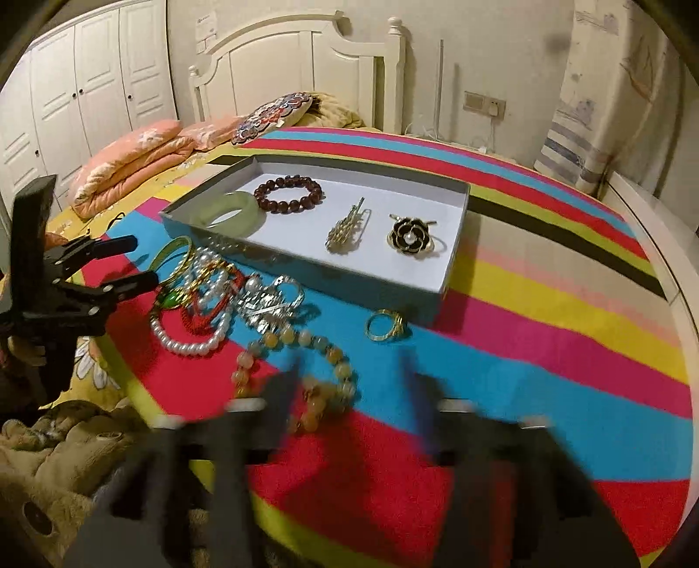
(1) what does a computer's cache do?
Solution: It keeps frequently used data close by so it can be accessed faster.
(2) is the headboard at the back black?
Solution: no, it's white or cream
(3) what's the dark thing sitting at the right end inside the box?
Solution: black flower-shaped brooch
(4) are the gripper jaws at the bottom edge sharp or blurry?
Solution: blurry
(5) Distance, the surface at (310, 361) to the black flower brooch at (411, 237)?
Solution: 0.117 m
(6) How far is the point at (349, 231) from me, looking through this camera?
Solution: 0.225 m
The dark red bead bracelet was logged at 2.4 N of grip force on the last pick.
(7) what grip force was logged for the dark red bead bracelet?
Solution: It was logged at 2.4 N.
